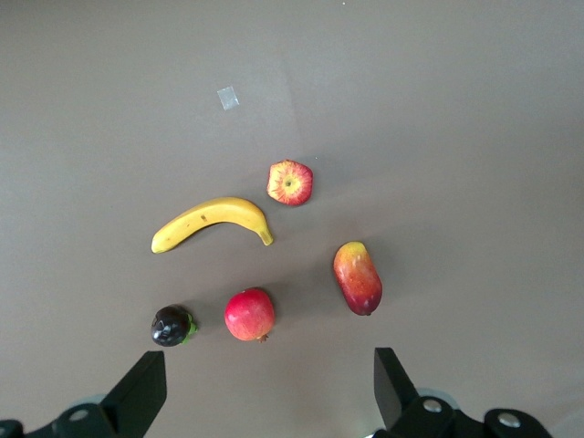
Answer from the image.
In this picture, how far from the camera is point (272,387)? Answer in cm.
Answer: ~63.1cm
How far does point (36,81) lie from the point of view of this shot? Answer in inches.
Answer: ~20.4in
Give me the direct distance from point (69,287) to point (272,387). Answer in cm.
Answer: ~38.6cm
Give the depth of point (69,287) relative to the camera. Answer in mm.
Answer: ~585mm
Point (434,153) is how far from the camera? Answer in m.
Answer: ~0.552m
